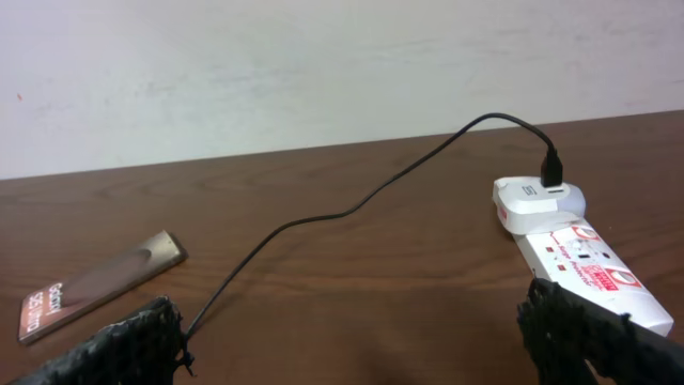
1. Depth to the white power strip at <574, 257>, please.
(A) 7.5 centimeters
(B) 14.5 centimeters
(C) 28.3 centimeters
C
